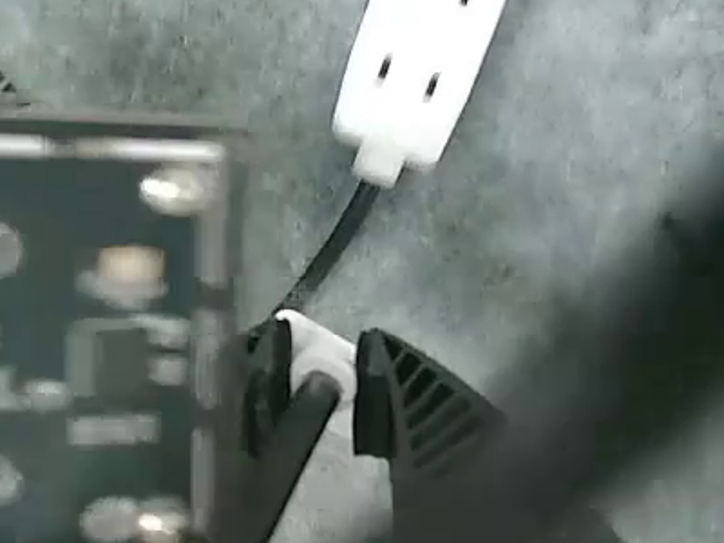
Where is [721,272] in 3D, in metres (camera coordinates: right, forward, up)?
(0.096, 0.216, 0.000)

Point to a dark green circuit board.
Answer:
(4, 330)

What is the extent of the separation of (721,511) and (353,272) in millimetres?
119

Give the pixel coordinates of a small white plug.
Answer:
[314,352]

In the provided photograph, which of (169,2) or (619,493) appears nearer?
(169,2)

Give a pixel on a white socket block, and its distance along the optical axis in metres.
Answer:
(422, 57), 0.187 metres

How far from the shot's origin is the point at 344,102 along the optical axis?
18.8 centimetres

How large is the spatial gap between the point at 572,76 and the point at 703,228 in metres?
0.05

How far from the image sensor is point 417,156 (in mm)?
192

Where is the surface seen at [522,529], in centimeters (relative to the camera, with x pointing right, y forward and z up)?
(1.7, 8.9, -2.8)

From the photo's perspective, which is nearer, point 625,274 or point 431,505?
point 431,505

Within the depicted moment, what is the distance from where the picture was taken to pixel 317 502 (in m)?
0.21

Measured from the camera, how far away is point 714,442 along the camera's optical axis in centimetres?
22.1

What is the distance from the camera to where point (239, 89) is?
0.20m

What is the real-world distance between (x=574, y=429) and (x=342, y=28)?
12.1 centimetres

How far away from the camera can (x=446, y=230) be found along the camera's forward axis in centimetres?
20.9

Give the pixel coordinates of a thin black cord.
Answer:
(337, 239)

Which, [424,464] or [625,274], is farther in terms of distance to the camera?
[625,274]

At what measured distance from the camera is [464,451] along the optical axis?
0.10 metres

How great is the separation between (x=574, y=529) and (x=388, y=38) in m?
0.13

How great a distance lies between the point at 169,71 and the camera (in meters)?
0.20
